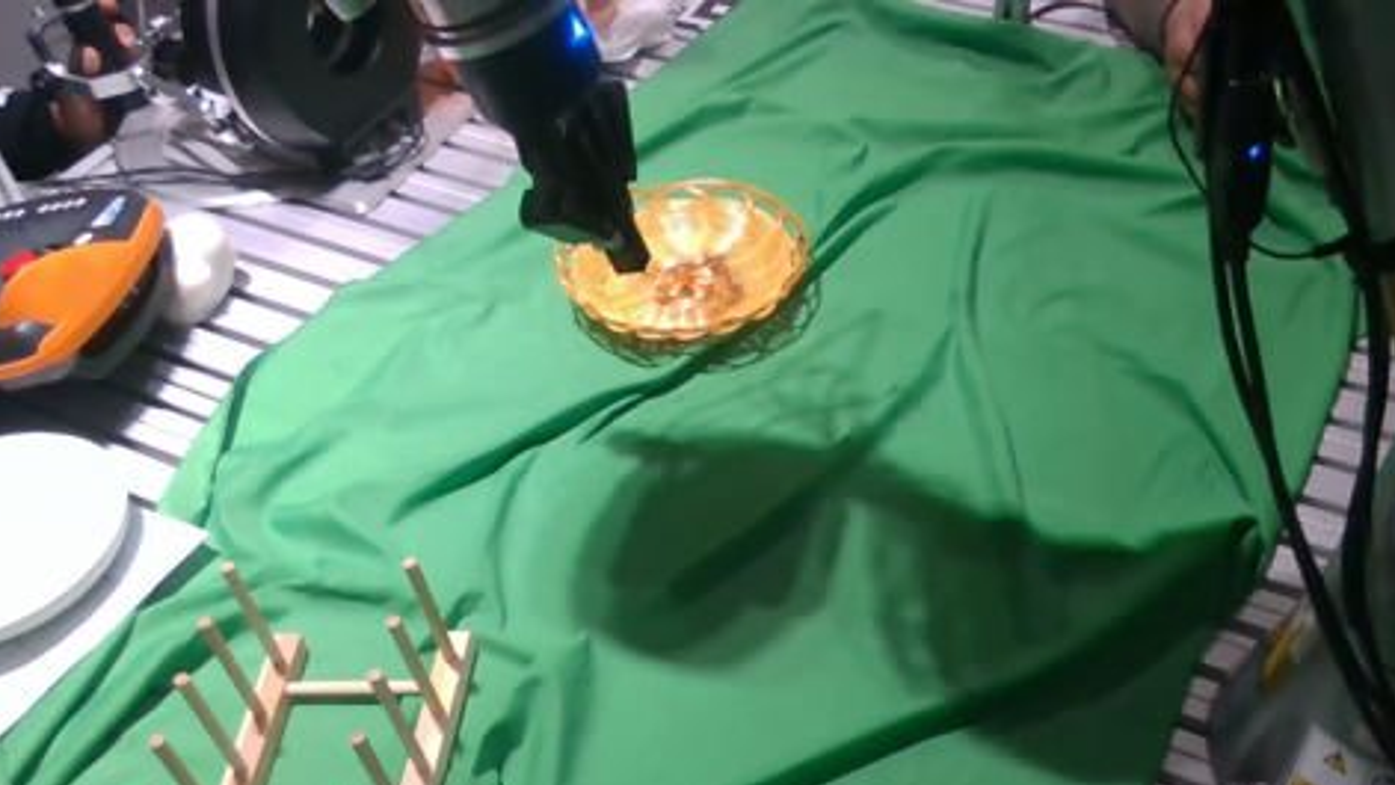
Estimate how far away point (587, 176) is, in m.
0.779
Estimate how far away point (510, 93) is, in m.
0.720
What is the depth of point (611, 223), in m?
0.802
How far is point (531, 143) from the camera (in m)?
0.743
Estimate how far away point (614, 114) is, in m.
0.816
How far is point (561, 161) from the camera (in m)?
0.752
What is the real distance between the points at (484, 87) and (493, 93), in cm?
0.5
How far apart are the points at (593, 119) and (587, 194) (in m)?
0.041
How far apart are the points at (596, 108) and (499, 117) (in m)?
0.064
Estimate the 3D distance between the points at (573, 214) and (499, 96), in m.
0.073
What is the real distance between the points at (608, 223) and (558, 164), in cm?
6.0
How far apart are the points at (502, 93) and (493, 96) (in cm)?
0.6
